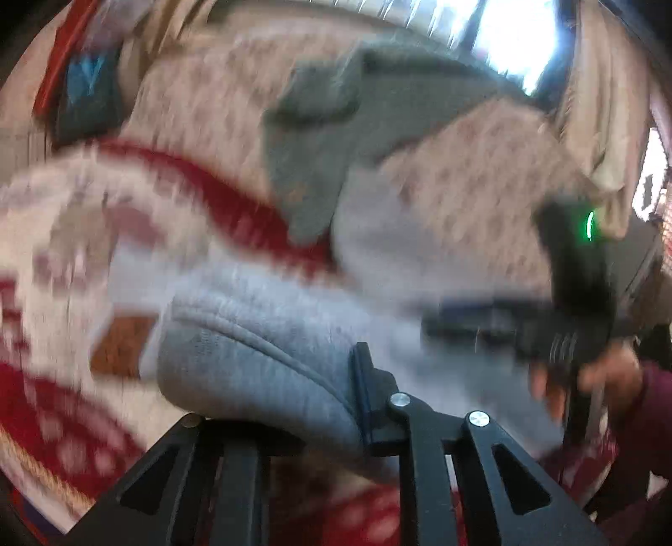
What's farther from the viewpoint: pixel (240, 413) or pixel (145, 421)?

That would be pixel (145, 421).

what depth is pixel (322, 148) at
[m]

I'd estimate 0.424 m.

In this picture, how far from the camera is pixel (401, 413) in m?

Looks like 0.070 m.

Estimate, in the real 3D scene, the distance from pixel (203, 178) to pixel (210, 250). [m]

0.150 m

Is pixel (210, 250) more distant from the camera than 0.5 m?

No

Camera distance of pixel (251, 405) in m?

It's roughly 0.067 m from the lens.

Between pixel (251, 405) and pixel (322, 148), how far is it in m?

About 0.453 m.

